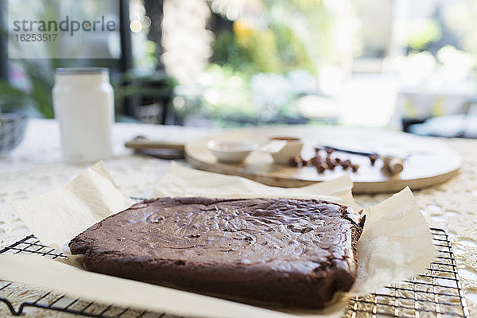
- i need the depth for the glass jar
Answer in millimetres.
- Close to 969 mm.
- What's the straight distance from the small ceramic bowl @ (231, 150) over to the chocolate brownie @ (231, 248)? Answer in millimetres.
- Around 312 mm.
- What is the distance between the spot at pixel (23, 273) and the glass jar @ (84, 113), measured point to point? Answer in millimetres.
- It's about 414 mm.
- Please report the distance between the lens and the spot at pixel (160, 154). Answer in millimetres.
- It's about 1049 mm away.
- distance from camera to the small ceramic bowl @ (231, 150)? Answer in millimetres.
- Approximately 922 mm.
